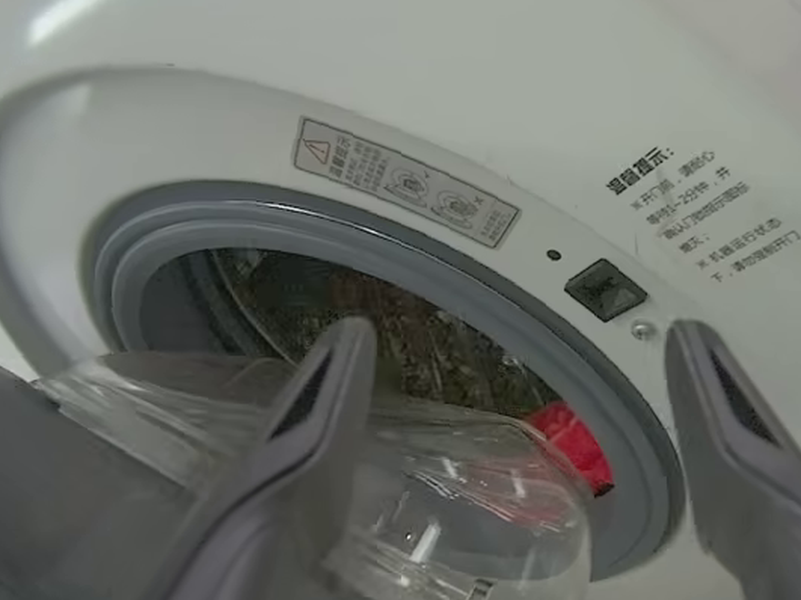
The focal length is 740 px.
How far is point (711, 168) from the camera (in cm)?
18.4
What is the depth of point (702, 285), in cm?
21.3
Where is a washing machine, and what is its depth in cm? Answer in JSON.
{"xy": [414, 2], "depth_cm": 17.9}
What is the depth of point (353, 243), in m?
0.282
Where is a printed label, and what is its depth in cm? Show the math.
Pixel: (353, 160)
Endpoints: (297, 139), (510, 227)
Apparent size = sqrt((510 - 297)^2 + (227 - 139)^2) = 230 px
Actual size: about 8.0 cm
Distance = focal length * actual size / apparent size = 740 * 8.0 / 230 = 25.7 cm
